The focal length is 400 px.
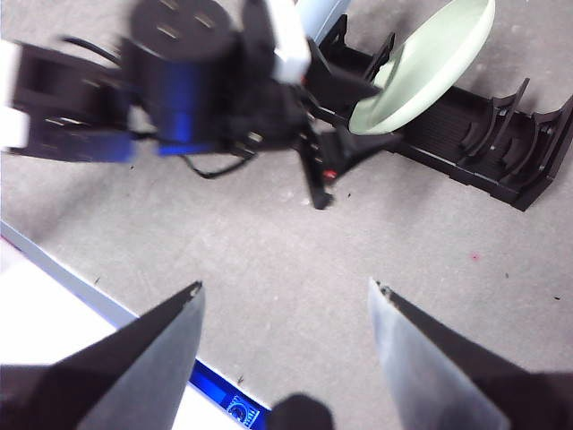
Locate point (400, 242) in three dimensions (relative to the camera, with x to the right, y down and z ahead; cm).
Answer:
(12.5, 3.4, 47.3)

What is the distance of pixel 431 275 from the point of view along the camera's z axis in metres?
0.454

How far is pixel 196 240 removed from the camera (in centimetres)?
50.6

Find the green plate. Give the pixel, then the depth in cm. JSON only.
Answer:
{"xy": [430, 58], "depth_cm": 39.8}

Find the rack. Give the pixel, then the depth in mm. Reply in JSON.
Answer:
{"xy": [501, 144], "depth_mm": 494}

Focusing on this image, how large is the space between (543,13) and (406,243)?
15.79 inches

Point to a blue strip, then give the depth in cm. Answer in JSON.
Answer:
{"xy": [210, 381], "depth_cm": 44.2}

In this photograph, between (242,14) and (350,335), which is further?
(350,335)

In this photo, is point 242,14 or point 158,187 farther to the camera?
point 158,187

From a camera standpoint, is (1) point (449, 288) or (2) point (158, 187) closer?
(1) point (449, 288)

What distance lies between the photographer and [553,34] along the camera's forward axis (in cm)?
55.7

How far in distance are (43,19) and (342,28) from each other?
0.529 metres

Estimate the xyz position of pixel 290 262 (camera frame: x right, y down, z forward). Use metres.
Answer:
(-0.004, 0.058, 0.481)

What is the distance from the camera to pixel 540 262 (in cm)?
44.5

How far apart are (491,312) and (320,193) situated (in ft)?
0.799

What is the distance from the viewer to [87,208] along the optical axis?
54.3cm

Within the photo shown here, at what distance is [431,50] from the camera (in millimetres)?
407

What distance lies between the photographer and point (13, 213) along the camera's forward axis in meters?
0.553

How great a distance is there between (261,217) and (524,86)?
0.339 metres

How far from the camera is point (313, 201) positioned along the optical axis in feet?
1.137
